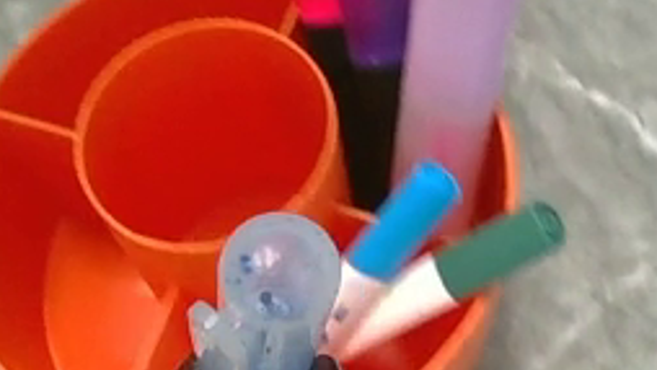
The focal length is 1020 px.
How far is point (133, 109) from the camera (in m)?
0.259
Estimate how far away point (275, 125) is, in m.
0.273
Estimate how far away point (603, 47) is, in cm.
36.5
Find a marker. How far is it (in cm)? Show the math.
Pixel: (497, 249)
Endpoints: (357, 327), (557, 216)
Apparent size = sqrt((557 - 357)^2 + (327 - 216)^2) = 229 px
Physical size: about 5.7 cm
Depth = focal length * physical size / apparent size = 1020 * 5.7 / 229 = 25.4 cm
